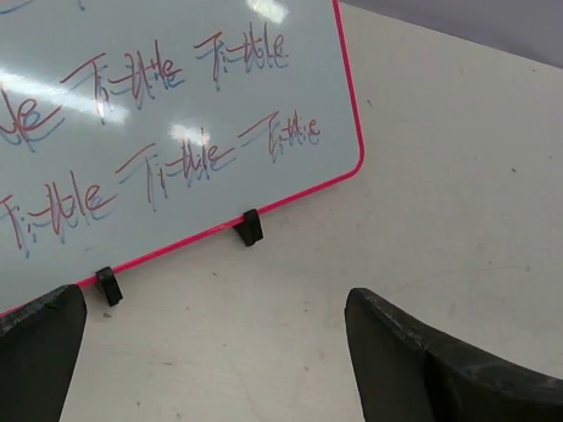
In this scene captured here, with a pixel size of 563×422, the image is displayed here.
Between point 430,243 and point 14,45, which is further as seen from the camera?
point 430,243

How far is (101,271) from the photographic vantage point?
1.248ft

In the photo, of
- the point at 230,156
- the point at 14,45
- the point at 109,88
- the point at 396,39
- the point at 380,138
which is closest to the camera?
the point at 14,45

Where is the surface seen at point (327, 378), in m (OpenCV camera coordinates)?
(0.042, 0.155, 0.437)

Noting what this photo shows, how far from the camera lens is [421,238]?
54.8cm

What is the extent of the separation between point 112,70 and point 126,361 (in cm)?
23.9

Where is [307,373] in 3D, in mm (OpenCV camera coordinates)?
(24, 149, 433)

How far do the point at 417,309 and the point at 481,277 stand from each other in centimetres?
9.8

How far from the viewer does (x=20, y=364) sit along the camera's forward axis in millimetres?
98

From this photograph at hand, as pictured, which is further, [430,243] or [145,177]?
[430,243]

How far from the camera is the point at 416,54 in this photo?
0.695 m

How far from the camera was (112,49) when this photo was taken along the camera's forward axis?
0.373 meters

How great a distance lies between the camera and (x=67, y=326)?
0.424 feet

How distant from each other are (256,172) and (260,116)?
0.169 ft

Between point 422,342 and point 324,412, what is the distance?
357mm

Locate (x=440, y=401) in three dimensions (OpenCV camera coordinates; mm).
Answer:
(27, 33, 84)

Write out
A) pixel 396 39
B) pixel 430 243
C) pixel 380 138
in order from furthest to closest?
1. pixel 396 39
2. pixel 380 138
3. pixel 430 243

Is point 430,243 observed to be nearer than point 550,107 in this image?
Yes

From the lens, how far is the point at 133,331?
400 millimetres

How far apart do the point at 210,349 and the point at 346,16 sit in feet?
1.632

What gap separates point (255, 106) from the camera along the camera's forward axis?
1.466 feet

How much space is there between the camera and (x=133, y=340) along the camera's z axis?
396 mm

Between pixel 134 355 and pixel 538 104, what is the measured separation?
0.650 metres
